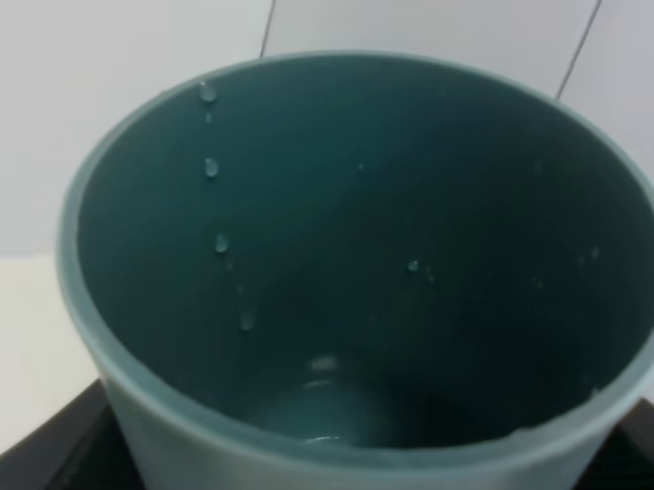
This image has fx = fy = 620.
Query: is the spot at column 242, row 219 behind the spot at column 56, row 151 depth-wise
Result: Nope
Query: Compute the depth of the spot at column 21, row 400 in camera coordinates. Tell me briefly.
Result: Roughly 50.3 cm from the viewpoint.
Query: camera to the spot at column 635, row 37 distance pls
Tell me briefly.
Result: Estimated at 68.3 cm.
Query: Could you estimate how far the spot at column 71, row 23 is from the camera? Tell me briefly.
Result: Around 53.0 cm.
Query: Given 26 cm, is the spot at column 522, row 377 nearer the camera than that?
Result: Yep
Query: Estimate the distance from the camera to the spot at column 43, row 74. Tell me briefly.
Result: 54.8 cm, roughly.
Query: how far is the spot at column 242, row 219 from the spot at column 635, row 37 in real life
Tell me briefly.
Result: ~69.7 cm
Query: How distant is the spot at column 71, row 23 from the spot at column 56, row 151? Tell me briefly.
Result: Best guess: 12.4 cm.
